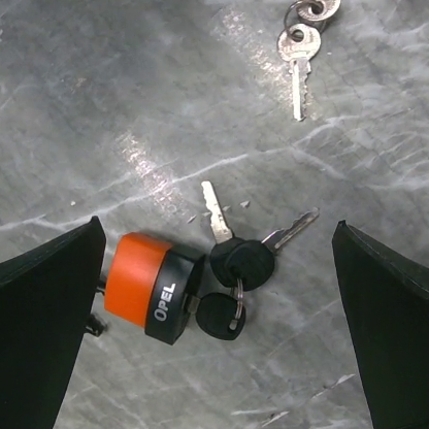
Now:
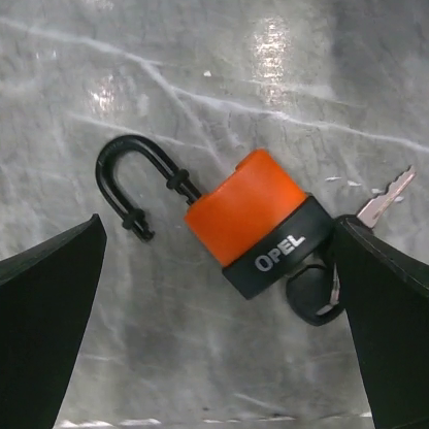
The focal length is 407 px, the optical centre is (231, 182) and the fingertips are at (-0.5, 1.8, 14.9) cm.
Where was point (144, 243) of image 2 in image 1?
[103, 336]
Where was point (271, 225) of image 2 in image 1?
[151, 285]
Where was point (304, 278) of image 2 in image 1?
[203, 308]
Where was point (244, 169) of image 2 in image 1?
[118, 254]
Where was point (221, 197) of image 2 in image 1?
[113, 281]
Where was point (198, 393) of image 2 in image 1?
[206, 426]
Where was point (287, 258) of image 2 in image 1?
[171, 303]
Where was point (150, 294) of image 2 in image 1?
[130, 369]
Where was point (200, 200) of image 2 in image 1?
[106, 289]
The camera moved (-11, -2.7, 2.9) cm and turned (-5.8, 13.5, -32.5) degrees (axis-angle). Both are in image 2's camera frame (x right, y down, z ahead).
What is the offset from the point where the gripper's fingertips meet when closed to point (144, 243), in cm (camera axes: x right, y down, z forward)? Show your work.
Match in image 1: (103, 336)
Lens distortion: small
Without the rotation = (103, 336) rotated by (5.8, -13.5, 32.5) degrees = (-65, 180)
Shift in x = -65 − 144 = -209 px
Pixels from centre = -65 − 231 = -296 px
Depth = (focal length × move right − pixels from centre × move ahead) ÷ shift = (407 × (-11) − (-296) × 2.9) ÷ (-209) = (-4477 − (-858.4)) ÷ (-209) = -3618.6 ÷ (-209) = 17.3 cm
Right of the camera = (x − centre x) × depth ÷ focal length = (144 − 231) × 17.3 ÷ 407 = -3.7 cm
Down from the camera = (y − centre y) × depth ÷ focal length = (243 − 182) × 17.3 ÷ 407 = 2.6 cm
Offset = (right, down, depth) − fingertips = (-3.7, 2.6, 17.3) − (-0.5, 1.8, 14.9) = (-3.2, 0.8, 2.4) cm
Between the fingers? no
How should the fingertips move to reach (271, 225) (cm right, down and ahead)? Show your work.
Match in image 1: (151, 285)
Lens distortion: small
Without the rotation = (151, 285) rotated by (5.8, -13.5, 32.5) degrees = (15, 160)
Shift in x = 15 − 271 = -256 px
Pixels from centre = 15 − 231 = -216 px
Depth = (focal length × move right − pixels from centre × move ahead) ÷ shift = (407 × (-11) − (-216) × 2.9) ÷ (-256) = (-4477 − (-626.4)) ÷ (-256) = -3850.6 ÷ (-256) = 15.0 cm
Right of the camera = (x − centre x) × depth ÷ focal length = (271 − 231) × 15.0 ÷ 407 = 1.5 cm
Down from the camera = (y − centre y) × depth ÷ focal length = (225 − 182) × 15.0 ÷ 407 = 1.6 cm
Offset = (right, down, depth) − fingertips = (1.5, 1.6, 15.0) − (-0.5, 1.8, 14.9) = (2.0, -0.2, 0.1) cm
Between the fingers? maybe
